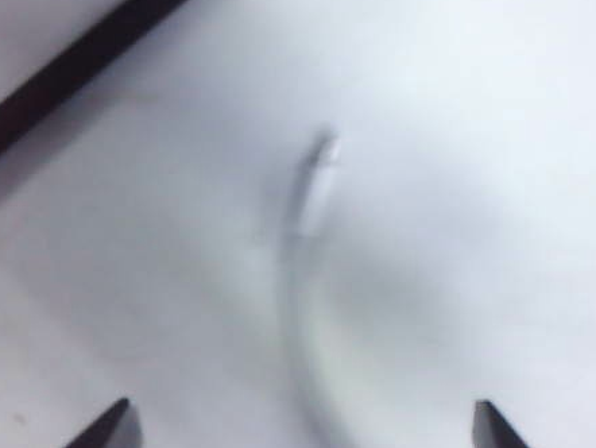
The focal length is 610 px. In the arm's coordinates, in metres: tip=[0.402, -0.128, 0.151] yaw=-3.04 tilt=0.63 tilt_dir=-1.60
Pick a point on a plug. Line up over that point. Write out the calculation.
Plug: at (322, 157)
Spot straight below the gripper: (303, 339)
Error right in the picture ≈ 0.004 m
Error up in the picture ≈ 0.048 m
Picture right, in the arm's axes = (cos(yaw), sin(yaw)) = (cos(-3.04), sin(-3.04)) = (-0.995, -0.101)
Picture up, in the arm's axes = (-sin(yaw), cos(yaw)) = (0.101, -0.995)
Move = error right × picture right + error up × picture up = 0.004 × (-0.995, -0.101) + 0.048 × (0.101, -0.995) = (0.001, -0.048) m
Target = tip + move = (0.402, -0.128) + (0.001, -0.048) = (0.403, -0.176) m
Length of the move = √(0.001² + (-0.048)²) = 0.048 m
Lined up to begin with (within 0.02 m)? 0.048 ≥ 0.02, so no
